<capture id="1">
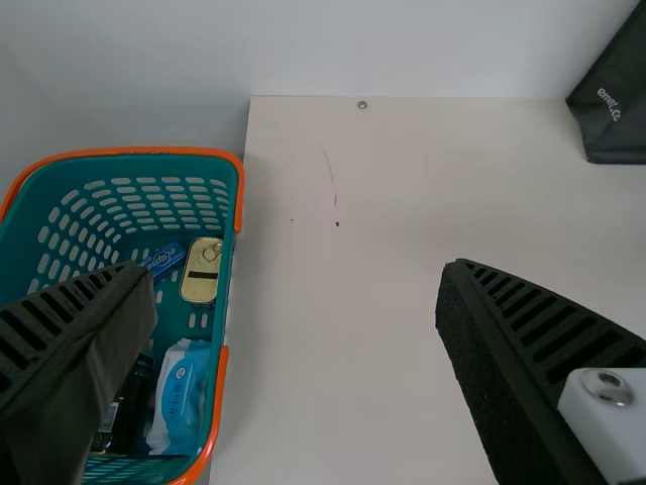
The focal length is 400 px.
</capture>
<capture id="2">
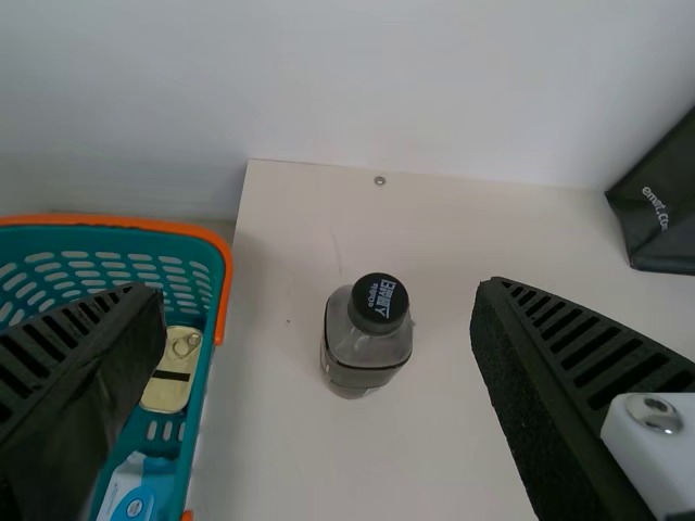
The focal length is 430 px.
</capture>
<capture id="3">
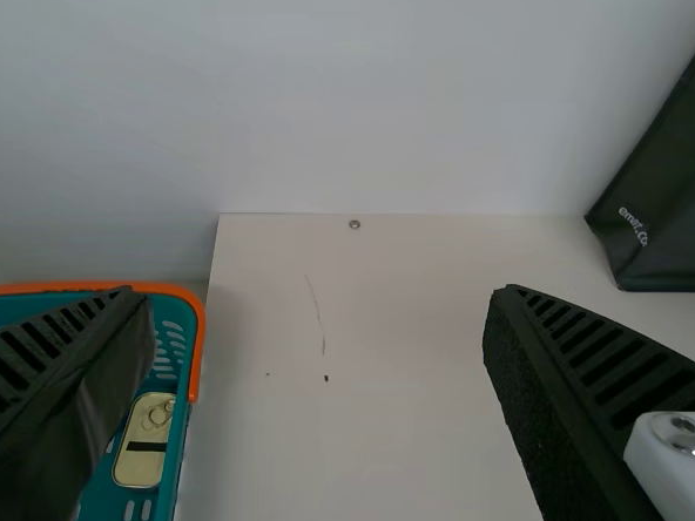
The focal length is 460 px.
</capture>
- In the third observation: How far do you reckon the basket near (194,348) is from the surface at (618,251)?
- I get 49.8cm.
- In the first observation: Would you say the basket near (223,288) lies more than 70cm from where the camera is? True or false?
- False
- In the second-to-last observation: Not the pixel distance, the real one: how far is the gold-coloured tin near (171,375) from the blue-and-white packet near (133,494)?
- My estimate is 12.1cm.
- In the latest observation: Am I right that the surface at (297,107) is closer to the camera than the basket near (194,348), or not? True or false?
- False
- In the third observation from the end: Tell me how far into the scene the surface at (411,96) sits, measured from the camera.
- Depth: 60.4cm.
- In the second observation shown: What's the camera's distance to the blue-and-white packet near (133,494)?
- I'd estimate 41.8cm.
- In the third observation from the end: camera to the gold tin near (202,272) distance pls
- Approximately 56.8cm.
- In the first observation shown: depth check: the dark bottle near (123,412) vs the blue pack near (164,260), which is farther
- That's the blue pack.
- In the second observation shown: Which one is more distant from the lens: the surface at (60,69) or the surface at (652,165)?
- The surface at (652,165).
